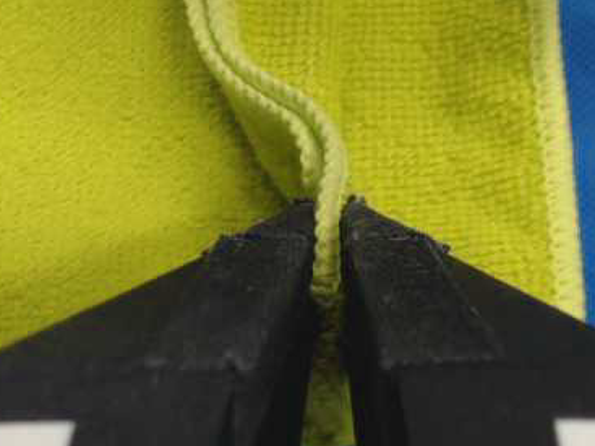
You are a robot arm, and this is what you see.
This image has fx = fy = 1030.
The depth of point (435, 162) minus the depth of point (104, 352) comes out to 7.4 cm.
Of point (179, 83) and point (419, 315), the shallower in depth is point (419, 315).
The distance from the camera to point (156, 99) is 18.1 cm.
Relative to the camera, point (406, 137) sits at a depth of 17.3 cm.
The estimated depth of point (399, 148) from the camera is 17.2 cm.
